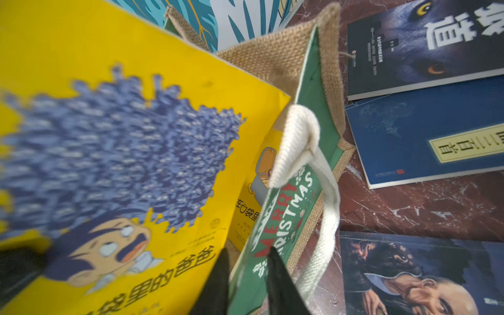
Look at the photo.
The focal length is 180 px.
Input: A tray lid slides in from the camera's right side. Which is hidden last: the yellow book at (135, 125) or the labelled book at (429, 43)?
Output: The yellow book
Input: If the gripper drifted off the yellow book at (135, 125) and ended up over the labelled book at (429, 43), which way did it drift, left or right?
Output: Right
Input: A curtain is raised over the photo from its bottom edge. Which of the yellow book at (135, 125) or the labelled book at (429, 43) gets covered first?
Output: The yellow book
Input: Assuming they are the same real size, which would fill more of this camera's frame, the yellow book at (135, 125) or the labelled book at (429, 43)?
Output: The yellow book
